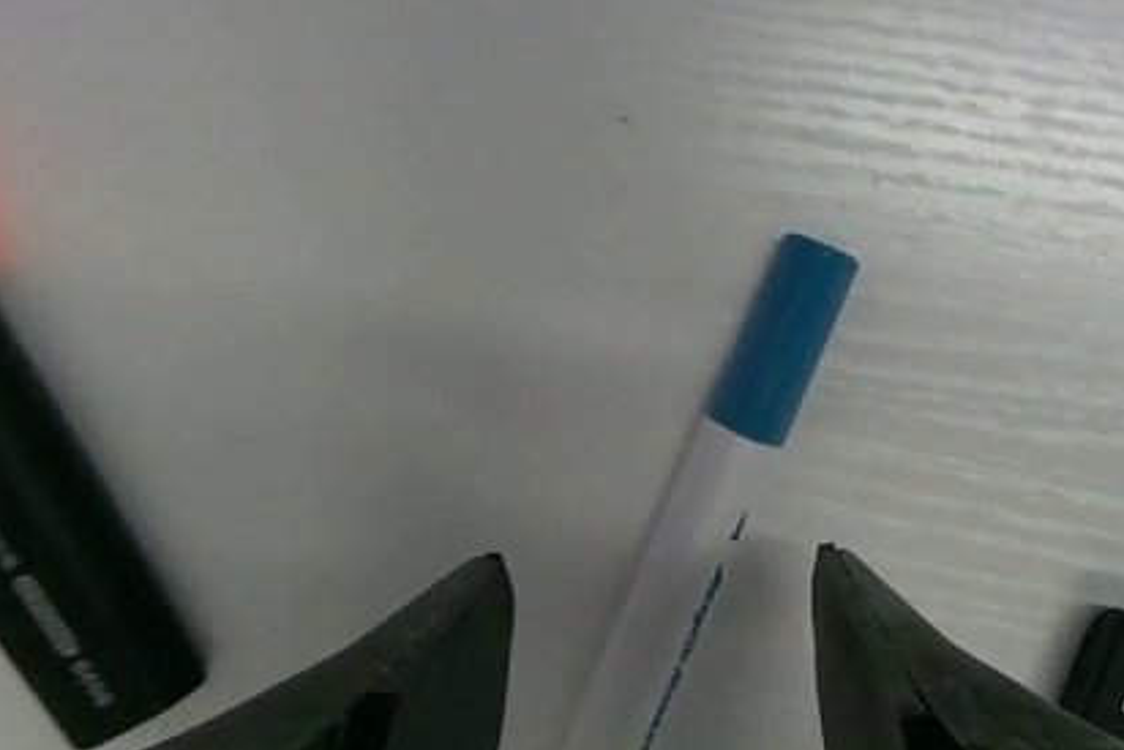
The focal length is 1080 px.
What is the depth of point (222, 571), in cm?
17.3
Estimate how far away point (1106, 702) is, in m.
0.162
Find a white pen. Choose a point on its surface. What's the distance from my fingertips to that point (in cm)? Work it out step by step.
Where the fingertips would meet: at (660, 578), depth ~ 14.9 cm
White pen: at (757, 396), depth ~ 16.2 cm
Ahead = object depth - fingertip depth = 16.2 - 14.9 = 1.3 cm
Right of the fingertips ~ 1.4 cm
Down from the fingertips ~ -2.5 cm
Distance = sqrt(ahead**2 + right**2 + down**2) = sqrt(1.3**2 + 1.4**2 + (-2.5)**2) = 3.1 cm
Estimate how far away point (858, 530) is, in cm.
17.0
